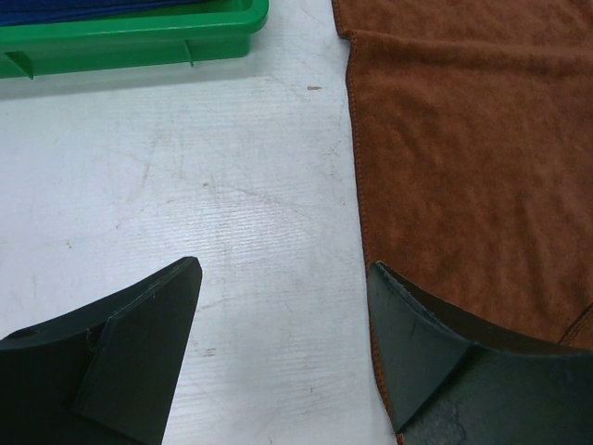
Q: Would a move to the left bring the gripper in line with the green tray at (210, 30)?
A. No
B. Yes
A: B
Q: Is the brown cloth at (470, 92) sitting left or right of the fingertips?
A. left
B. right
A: B
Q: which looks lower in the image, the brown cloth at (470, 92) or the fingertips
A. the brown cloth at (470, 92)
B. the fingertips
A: B
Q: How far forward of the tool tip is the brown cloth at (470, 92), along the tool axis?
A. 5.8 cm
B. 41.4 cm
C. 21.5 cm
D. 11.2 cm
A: C
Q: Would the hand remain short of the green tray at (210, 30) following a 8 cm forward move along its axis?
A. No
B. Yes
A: B
